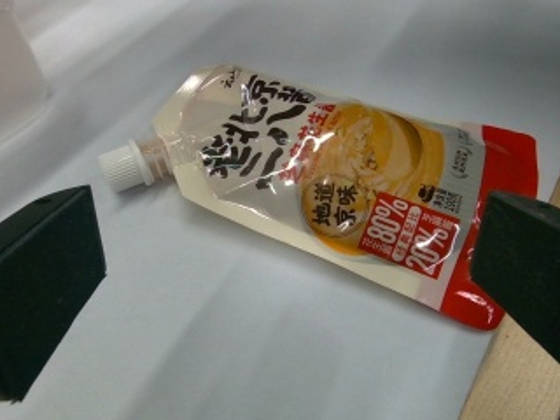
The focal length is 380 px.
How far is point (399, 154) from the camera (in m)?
0.148
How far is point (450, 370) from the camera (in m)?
0.125
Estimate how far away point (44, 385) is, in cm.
12.5
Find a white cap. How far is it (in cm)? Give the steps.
Pixel: (125, 168)
Edge pixels: (107, 177), (145, 161)
Size in pixels = sqrt((145 - 107)^2 + (177 - 161)^2) = 41 px
Actual size: about 1.7 cm
Distance from the camera = focal length * actual size / size in pixels = 380 * 1.7 / 41 = 15.8 cm
